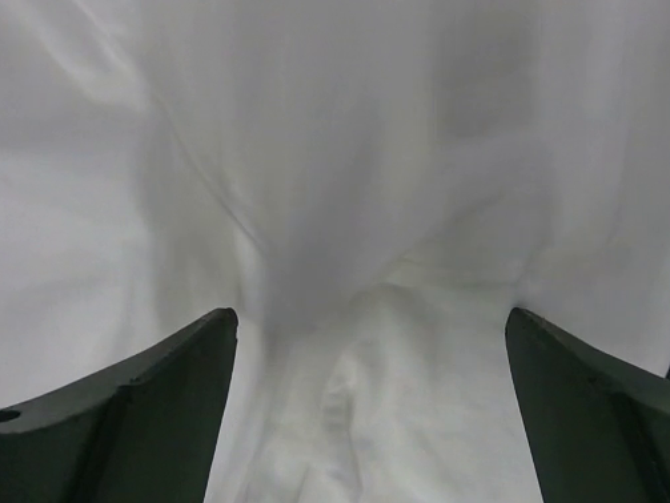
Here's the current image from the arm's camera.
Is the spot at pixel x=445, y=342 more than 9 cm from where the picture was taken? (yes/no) Yes
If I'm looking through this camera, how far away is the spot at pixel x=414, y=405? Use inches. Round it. Approx. 7 in
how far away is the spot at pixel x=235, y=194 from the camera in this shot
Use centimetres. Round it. Approx. 16 cm
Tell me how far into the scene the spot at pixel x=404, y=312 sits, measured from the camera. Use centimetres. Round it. Approx. 16 cm
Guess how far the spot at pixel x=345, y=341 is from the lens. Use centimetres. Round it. Approx. 17 cm
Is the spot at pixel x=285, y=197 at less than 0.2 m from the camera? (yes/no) Yes
